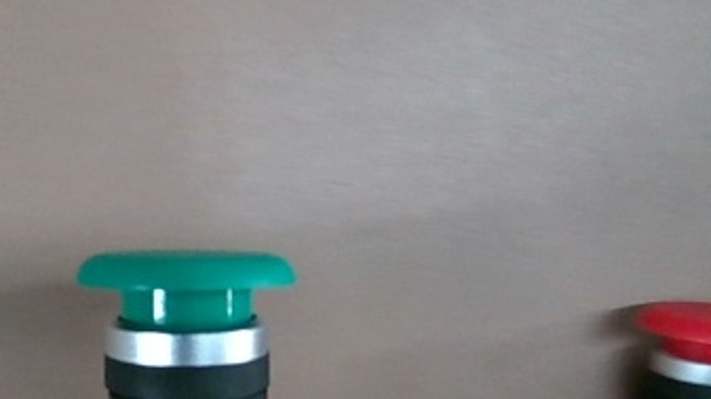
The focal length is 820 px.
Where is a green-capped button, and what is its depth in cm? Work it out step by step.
Pixel: (176, 292)
Edges: (186, 252), (186, 330)
Size in pixels = 330 - 252 = 78 px
Physical size ≈ 1.3 cm
Distance = focal length * physical size / size in pixels = 820 * 1.3 / 78 = 13.7 cm
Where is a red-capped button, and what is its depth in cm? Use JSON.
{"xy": [709, 334], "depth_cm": 21.1}
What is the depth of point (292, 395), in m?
0.240
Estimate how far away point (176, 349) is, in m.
0.137
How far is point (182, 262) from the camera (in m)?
0.141
